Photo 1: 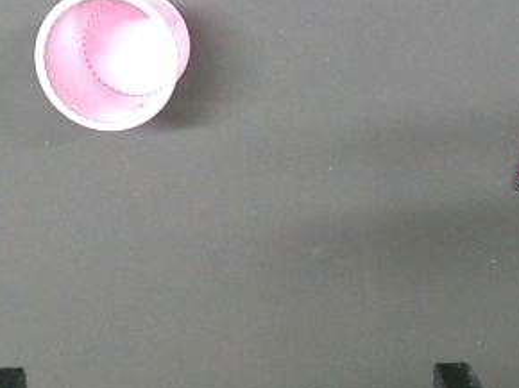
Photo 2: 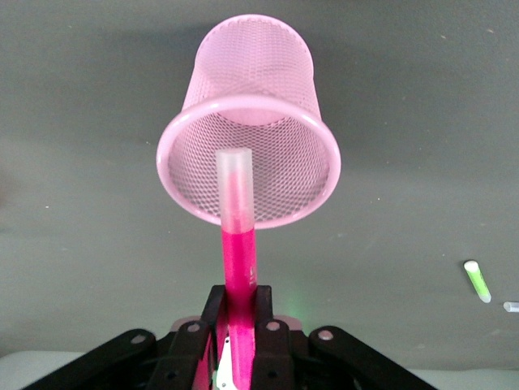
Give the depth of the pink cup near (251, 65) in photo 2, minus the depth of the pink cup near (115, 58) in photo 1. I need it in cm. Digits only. -37.5
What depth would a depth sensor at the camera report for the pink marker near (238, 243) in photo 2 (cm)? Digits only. 13.8
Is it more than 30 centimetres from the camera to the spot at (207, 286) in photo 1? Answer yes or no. Yes.
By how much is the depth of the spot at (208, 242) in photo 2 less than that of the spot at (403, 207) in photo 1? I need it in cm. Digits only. 18.1
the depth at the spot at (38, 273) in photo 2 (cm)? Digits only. 45.1
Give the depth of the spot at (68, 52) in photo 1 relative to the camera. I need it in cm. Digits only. 48.2
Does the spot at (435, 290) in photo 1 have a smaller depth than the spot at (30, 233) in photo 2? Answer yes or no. No.
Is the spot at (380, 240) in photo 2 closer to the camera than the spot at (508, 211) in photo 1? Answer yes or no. Yes.
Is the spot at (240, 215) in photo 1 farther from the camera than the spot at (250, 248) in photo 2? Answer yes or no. Yes.
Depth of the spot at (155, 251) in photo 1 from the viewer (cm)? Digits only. 58.0
